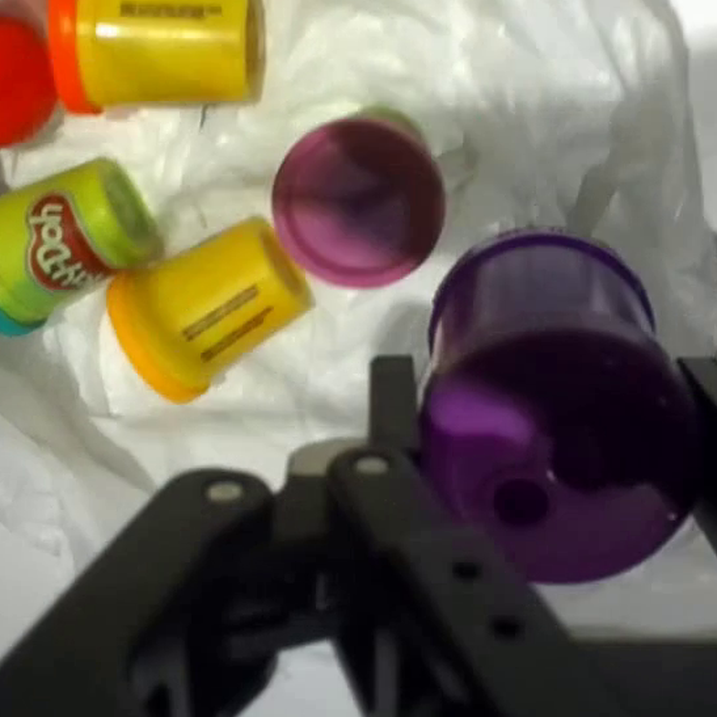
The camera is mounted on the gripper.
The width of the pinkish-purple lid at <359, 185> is 5 cm.
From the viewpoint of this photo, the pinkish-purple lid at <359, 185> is 28 cm away.
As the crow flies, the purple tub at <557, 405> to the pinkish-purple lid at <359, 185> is 14 cm.
